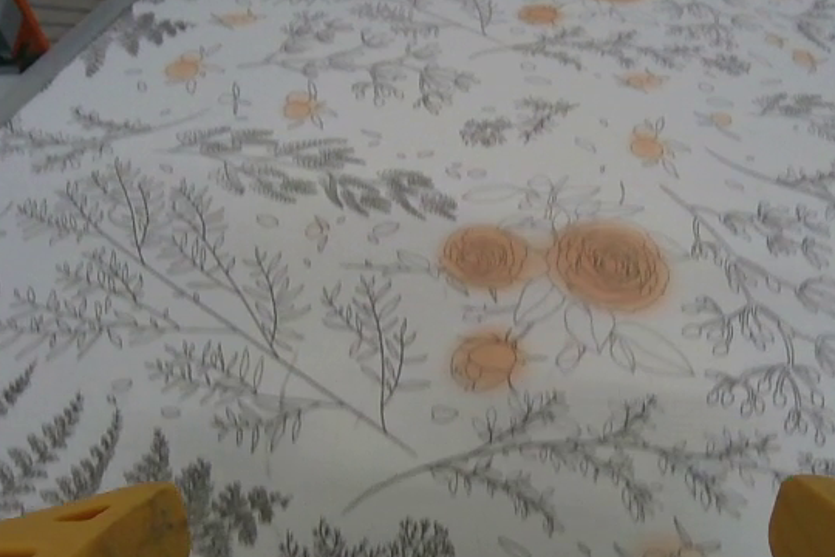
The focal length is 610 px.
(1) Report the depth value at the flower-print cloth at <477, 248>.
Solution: Roughly 0.203 meters.
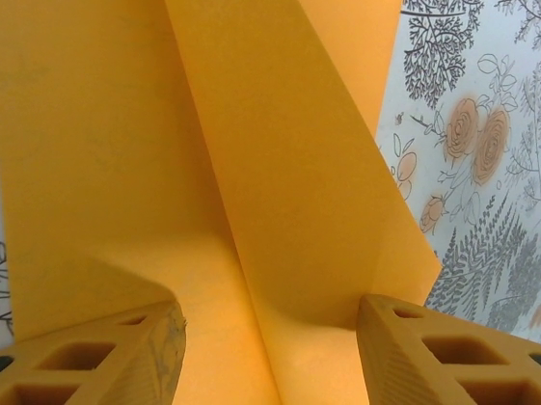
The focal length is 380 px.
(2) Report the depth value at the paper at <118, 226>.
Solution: Roughly 0.077 meters.
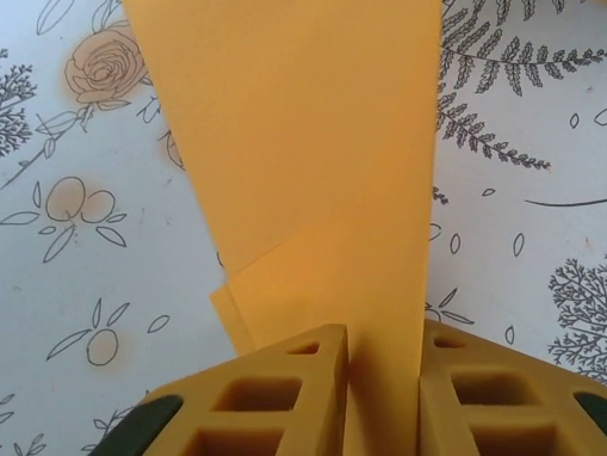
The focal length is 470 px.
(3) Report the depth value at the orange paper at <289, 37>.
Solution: Roughly 0.134 meters.
